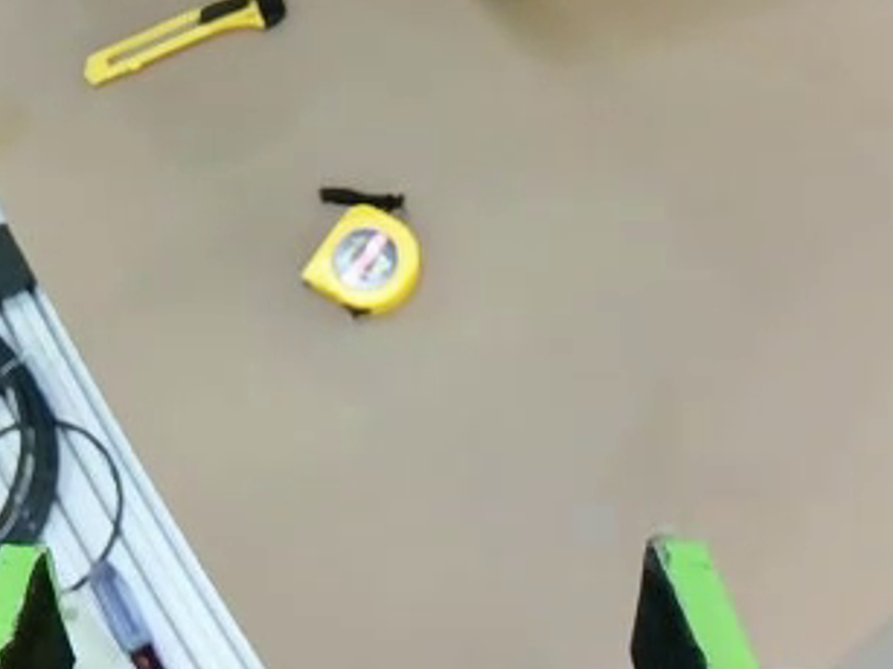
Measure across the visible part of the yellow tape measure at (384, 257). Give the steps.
Actual span: about 6.1 cm
Edges: (322, 242), (421, 267)
Span in the image = sqrt((421 - 322)^2 + (267 - 242)^2) = 102 px
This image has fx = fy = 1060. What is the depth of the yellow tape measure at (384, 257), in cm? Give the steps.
Depth = focal length * actual span / span in the image = 1060 * 6.1 / 102 = 63.4 cm
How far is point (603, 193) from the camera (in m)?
0.634
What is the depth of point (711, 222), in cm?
61.8
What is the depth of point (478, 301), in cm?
62.2
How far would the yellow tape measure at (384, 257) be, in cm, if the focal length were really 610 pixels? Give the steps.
Depth = focal length * actual span / span in the image = 610 * 6.1 / 102 = 36.5 cm
